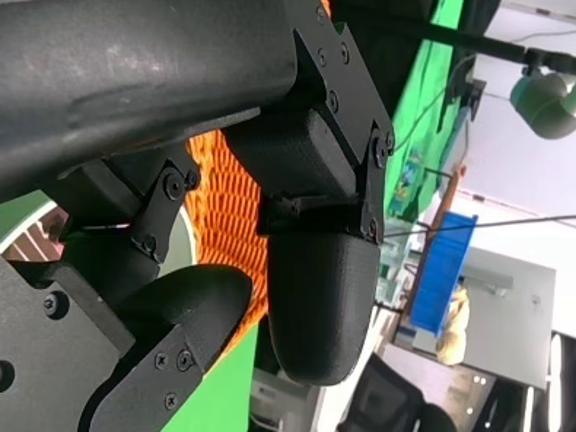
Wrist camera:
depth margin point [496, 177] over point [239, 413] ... 1.3 m
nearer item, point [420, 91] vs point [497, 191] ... Point [420, 91]
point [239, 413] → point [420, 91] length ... 0.6 m
